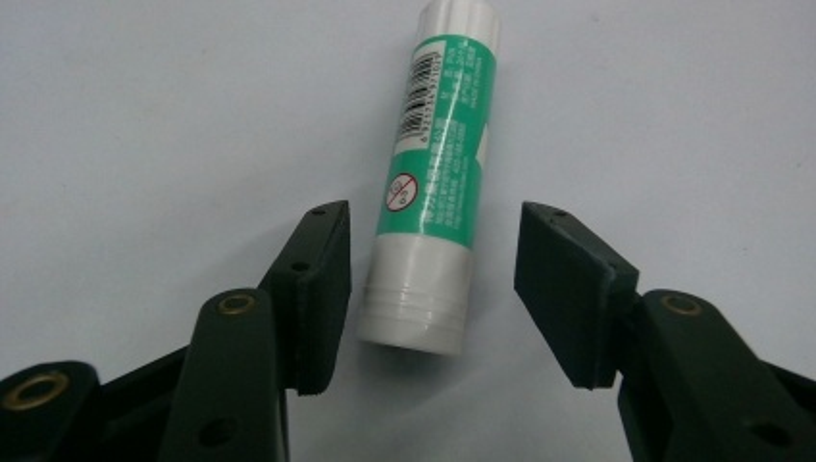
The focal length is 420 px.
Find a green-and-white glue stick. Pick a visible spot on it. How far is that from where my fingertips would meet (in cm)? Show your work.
Where the fingertips would meet: pixel (445, 238), depth ≈ 11.2 cm
Green-and-white glue stick: pixel (435, 181), depth ≈ 10.1 cm
Ahead = object depth − fingertip depth = 10.1 − 11.2 = -1.1 cm
Right of the fingertips ≈ -0.3 cm
Down from the fingertips ≈ -1.4 cm
Distance = √(ahead² + right² + down²) = √((-1.1)² + (-0.3)² + (-1.4)²) = 1.8 cm
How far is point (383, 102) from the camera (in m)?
0.135
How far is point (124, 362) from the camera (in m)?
0.111
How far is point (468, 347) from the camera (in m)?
0.114
